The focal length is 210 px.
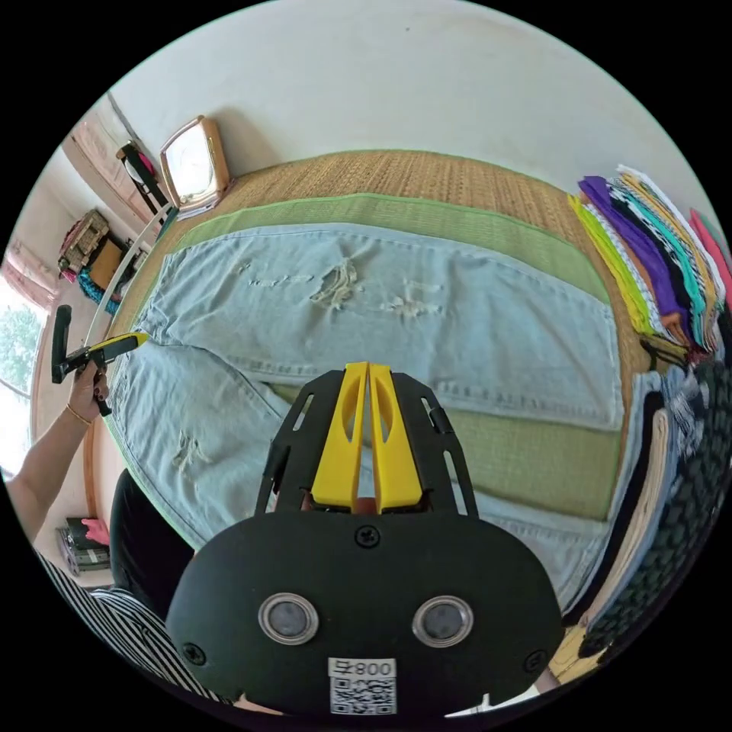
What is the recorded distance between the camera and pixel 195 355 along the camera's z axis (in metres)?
0.32

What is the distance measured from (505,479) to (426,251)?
355 mm

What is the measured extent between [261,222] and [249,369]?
403mm

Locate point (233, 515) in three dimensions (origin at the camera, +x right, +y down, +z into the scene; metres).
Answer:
(-0.204, 0.215, 0.240)

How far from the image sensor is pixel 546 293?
26.4 cm

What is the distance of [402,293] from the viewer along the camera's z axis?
0.30 metres

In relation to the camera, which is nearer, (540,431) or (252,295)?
(540,431)

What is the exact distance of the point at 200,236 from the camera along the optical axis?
1.593 ft

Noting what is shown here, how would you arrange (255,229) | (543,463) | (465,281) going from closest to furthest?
(543,463) → (465,281) → (255,229)

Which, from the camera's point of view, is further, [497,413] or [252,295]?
[252,295]

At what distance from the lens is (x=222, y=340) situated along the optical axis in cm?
32.2

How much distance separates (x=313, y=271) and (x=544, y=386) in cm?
39.9

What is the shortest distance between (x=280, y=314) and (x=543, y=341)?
1.333 ft

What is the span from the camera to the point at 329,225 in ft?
1.20

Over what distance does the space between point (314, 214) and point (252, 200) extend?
313 mm

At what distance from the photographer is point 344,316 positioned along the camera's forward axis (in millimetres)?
303

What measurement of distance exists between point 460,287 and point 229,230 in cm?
61.4

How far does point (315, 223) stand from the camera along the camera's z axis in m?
0.38

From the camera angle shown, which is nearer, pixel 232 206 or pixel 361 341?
pixel 361 341

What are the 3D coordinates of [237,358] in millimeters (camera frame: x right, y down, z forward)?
(-212, -20, 307)

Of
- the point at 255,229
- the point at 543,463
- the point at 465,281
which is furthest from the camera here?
the point at 255,229

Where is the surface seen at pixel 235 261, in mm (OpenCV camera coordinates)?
(-300, -246, 387)

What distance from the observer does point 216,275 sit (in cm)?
38.8
